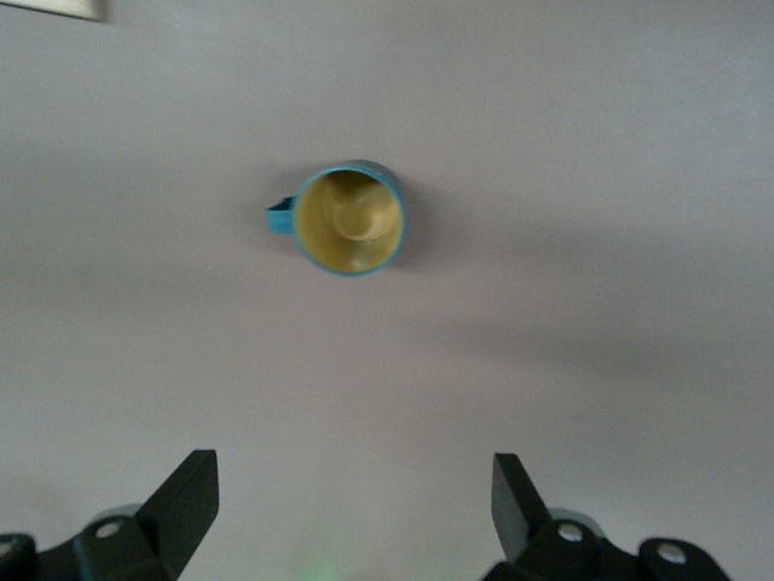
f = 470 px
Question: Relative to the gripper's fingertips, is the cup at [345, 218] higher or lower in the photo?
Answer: higher

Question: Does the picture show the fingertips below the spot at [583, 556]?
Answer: no

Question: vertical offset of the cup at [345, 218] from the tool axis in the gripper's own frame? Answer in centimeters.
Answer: 9.6 centimeters up

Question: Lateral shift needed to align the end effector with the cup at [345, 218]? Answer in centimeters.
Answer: 2.8 centimeters left

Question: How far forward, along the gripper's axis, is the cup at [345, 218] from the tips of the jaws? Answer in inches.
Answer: 11.2 inches

